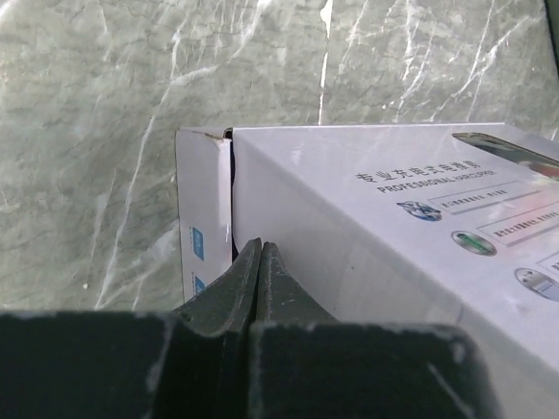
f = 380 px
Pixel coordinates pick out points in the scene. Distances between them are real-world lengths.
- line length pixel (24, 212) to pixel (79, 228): 26 mm
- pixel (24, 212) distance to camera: 179 mm
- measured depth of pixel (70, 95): 180 mm
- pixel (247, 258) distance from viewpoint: 120 mm
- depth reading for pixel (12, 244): 179 mm
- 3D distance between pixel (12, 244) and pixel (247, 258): 133 mm
